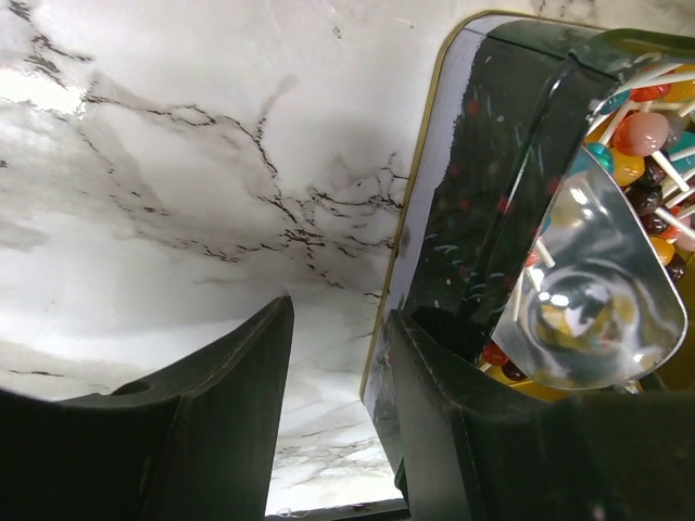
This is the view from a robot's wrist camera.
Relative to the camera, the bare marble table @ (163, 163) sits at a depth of one hundred ten millimetres.
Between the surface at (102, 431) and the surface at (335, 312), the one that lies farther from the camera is the surface at (335, 312).
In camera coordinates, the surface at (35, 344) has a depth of one hundred twenty-nine millimetres.
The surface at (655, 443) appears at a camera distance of thirty-two millimetres.
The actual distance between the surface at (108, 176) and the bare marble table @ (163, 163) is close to fourteen millimetres.
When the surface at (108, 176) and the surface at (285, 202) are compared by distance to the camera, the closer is the surface at (108, 176).
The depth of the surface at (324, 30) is one hundred four millimetres.
